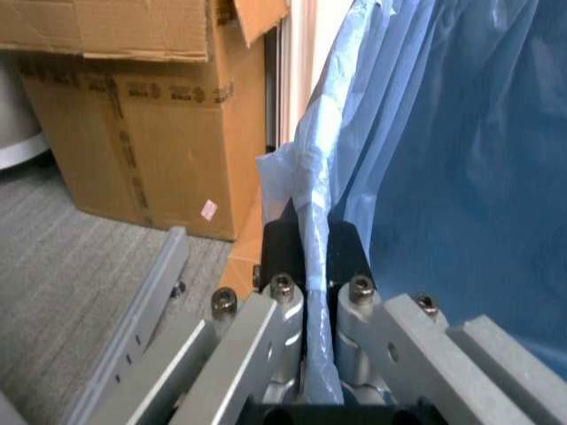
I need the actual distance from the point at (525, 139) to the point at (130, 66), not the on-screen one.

67.2 cm

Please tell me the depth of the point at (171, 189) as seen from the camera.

74.2 cm

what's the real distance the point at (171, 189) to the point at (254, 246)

24.5 cm

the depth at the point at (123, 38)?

55.5 cm

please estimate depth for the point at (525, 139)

17.6 cm

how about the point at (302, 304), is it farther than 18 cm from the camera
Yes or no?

no

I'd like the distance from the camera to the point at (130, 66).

60.8 cm

